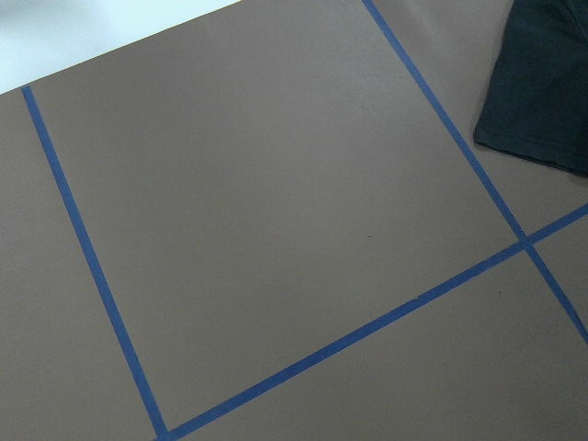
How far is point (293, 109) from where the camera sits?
0.474m

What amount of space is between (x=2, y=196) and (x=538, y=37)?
62.9cm

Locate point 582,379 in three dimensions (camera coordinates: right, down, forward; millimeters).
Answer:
(279, 152, 411)

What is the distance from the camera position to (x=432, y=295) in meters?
0.426

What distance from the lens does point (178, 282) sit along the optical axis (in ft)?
1.376

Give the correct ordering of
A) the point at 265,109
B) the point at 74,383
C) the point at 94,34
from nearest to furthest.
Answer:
the point at 74,383 → the point at 265,109 → the point at 94,34

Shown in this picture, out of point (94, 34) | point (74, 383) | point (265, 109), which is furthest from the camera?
point (94, 34)

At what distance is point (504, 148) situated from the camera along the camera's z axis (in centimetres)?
47.0

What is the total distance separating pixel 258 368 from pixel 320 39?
0.370 m

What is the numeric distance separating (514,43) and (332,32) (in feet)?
0.719

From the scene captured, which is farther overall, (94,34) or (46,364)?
(94,34)

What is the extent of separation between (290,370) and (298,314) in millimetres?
52

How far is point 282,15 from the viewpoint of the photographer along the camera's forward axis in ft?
1.661

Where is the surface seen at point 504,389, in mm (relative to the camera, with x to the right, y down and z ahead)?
(200, 158, 406)

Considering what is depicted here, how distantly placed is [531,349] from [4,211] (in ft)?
1.779

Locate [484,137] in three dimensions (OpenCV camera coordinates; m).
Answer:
(0.211, -0.095, 0.473)

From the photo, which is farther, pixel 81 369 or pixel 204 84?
pixel 204 84

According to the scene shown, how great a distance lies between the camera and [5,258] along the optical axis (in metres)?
0.419

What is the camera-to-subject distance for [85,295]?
412mm

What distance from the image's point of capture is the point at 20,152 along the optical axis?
448 millimetres

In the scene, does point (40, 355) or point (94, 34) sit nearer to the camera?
point (40, 355)

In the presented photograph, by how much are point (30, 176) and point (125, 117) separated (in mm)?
114

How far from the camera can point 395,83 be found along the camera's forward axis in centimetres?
48.9
